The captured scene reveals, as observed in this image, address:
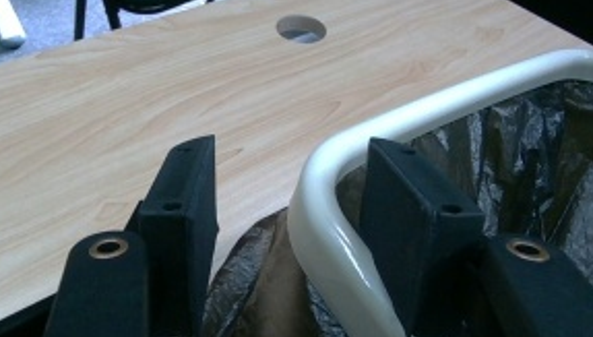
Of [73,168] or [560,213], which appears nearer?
[560,213]

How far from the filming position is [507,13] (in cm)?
51.5

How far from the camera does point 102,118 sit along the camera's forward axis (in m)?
0.33

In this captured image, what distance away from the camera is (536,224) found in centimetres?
17.4

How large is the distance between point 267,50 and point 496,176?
28.6 cm

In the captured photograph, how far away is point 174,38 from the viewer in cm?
40.8

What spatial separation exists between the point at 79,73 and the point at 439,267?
1.192 ft

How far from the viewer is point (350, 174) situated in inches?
4.87

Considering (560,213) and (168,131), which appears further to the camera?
(168,131)

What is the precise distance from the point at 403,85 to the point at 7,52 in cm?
133.8

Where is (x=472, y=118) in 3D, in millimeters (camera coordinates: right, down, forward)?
(63, -18, 170)

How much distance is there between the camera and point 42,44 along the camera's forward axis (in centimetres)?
131.4

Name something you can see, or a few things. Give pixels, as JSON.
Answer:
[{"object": "black bin liner", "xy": [267, 325]}]

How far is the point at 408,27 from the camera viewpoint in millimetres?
469

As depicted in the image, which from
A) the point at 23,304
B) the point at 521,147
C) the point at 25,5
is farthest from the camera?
the point at 25,5

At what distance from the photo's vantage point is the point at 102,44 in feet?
1.27

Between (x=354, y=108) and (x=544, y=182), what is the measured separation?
8.34 inches

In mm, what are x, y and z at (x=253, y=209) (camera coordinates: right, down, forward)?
(-29, 27, 296)
